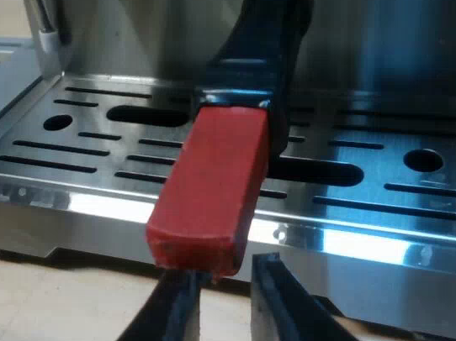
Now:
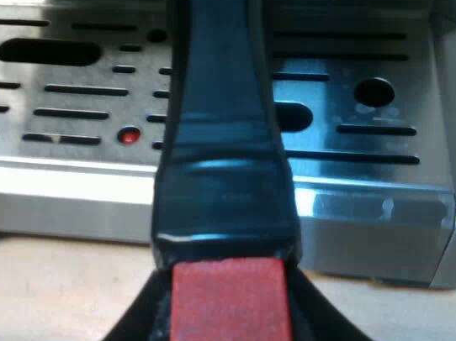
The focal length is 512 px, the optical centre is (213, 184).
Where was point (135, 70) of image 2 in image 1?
hidden
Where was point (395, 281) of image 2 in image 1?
[437, 337]
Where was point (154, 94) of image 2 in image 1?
hidden
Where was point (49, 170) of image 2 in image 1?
[131, 199]
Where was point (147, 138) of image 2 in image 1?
hidden
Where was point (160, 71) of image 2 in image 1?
hidden
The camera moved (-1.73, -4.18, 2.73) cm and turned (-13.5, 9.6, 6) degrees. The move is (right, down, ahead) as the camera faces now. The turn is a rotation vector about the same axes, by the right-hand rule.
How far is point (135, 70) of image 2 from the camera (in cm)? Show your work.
Same point in image 1: hidden, so can't triangulate
Estimated depth ≈ 26.8 cm
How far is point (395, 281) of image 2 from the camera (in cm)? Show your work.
Same point in image 1: (437, 337)
Lens distortion: small
With the camera's turn undone = (437, 337) rotated by (13.5, -9.6, -6) degrees = (342, 190)
Disparity in y = 190 − 281 = -91 px
Pixels from centre = 190 − 184 = 6 px
Depth = (focal length × move down − pixels from centre × move ahead) / disparity = (512 × (-4.18) − 6 × 2.73) / (-91) = (-2140.16 − 16.38) / (-91) = -2156.54 / (-91) = 23.7 cm
